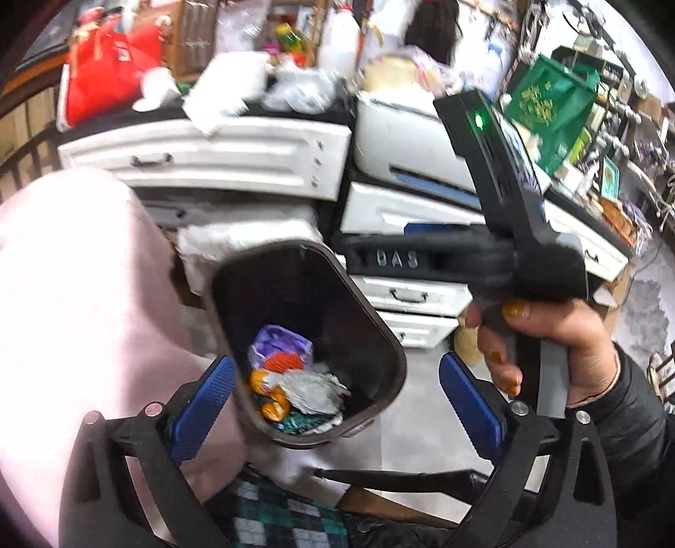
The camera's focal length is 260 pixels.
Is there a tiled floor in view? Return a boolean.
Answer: True
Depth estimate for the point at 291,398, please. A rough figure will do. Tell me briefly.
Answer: Approximately 0.41 m.
